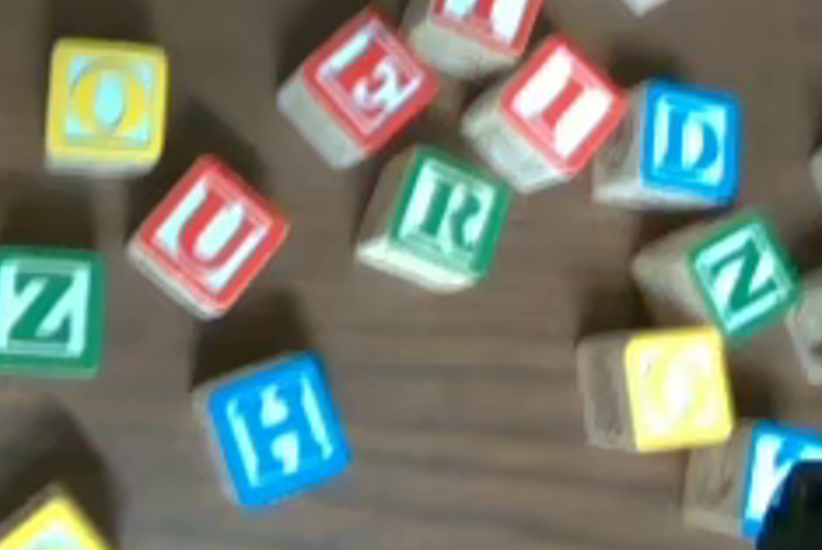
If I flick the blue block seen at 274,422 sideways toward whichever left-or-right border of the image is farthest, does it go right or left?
right
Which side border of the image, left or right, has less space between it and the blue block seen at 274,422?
left
